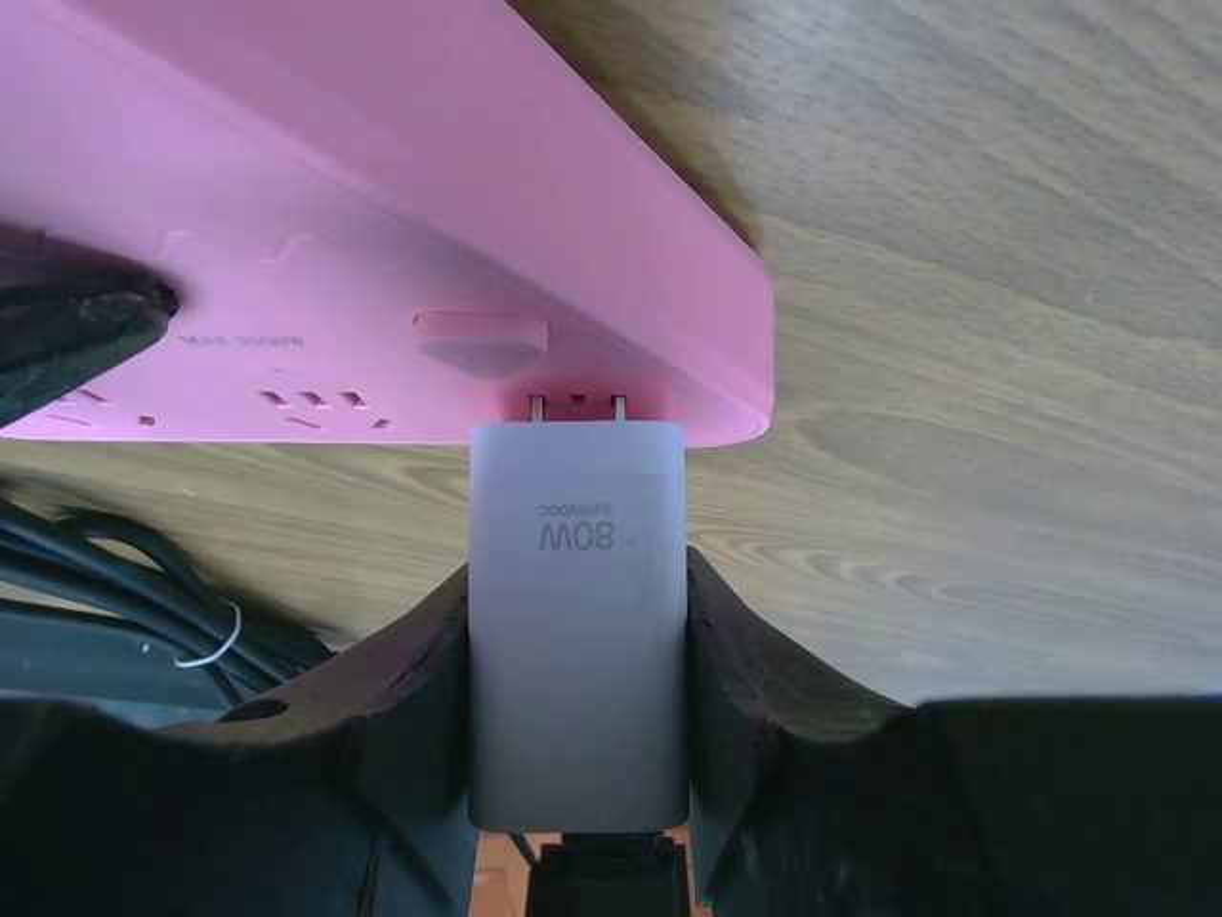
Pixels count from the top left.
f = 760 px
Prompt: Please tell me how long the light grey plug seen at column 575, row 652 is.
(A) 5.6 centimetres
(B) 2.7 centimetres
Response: (A)

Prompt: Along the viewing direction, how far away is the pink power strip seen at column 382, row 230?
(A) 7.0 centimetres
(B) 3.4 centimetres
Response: (A)

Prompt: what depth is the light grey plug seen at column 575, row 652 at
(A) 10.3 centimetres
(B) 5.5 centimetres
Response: (A)

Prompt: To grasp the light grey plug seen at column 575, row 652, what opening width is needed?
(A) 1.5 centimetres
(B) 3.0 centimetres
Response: (B)

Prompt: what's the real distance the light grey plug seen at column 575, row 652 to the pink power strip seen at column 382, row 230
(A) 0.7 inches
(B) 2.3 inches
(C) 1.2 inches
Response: (B)

